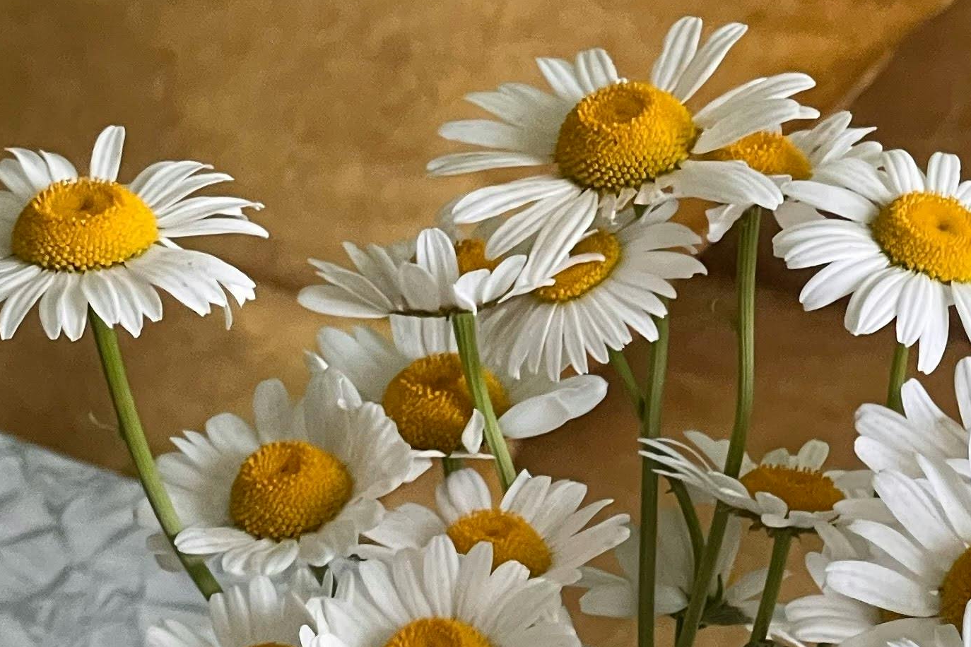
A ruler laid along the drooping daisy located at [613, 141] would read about 5.7 centimetres.
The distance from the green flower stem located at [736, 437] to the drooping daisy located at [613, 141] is 4.7 centimetres.
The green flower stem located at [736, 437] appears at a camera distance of 60.7 centimetres.
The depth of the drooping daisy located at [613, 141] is 60.2 centimetres.
